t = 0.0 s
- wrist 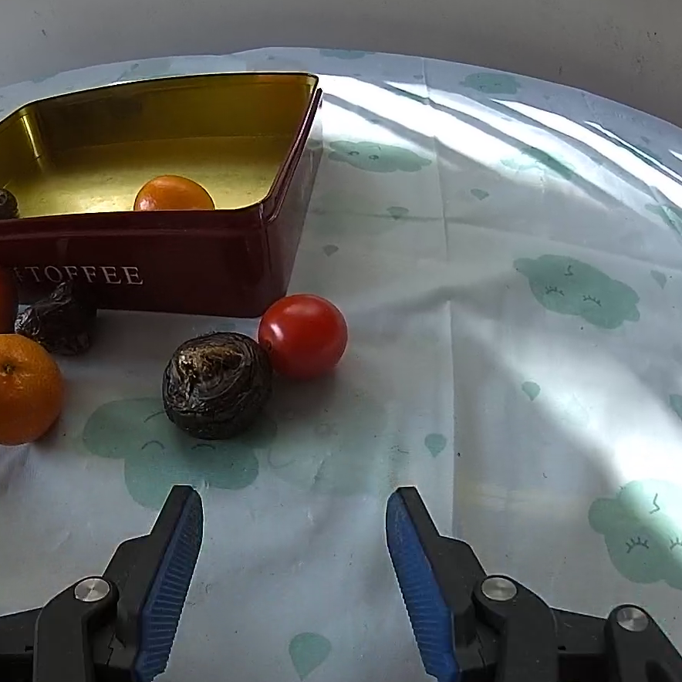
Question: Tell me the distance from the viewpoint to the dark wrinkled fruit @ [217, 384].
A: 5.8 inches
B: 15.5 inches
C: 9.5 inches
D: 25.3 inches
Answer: A

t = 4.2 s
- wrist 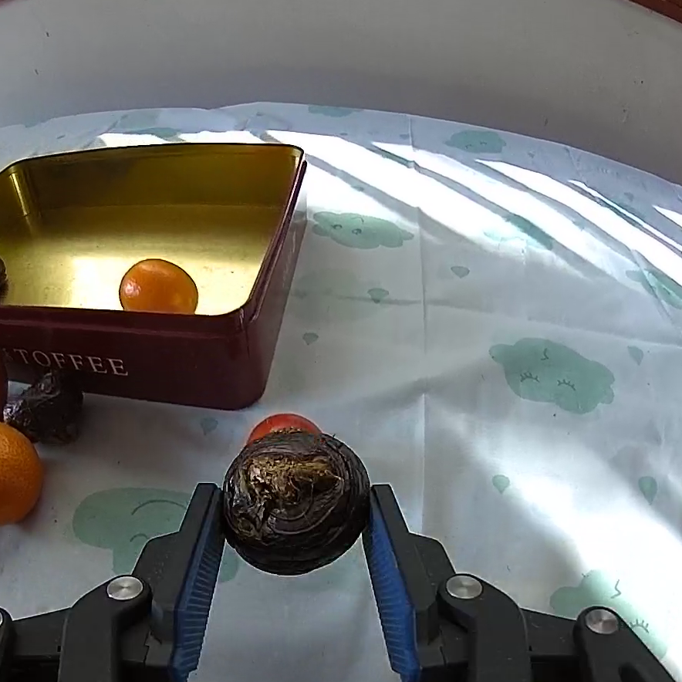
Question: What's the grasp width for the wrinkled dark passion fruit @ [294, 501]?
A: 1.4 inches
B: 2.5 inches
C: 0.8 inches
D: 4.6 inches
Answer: A

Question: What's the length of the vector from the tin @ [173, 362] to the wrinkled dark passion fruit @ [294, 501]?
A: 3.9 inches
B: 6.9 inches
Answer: A

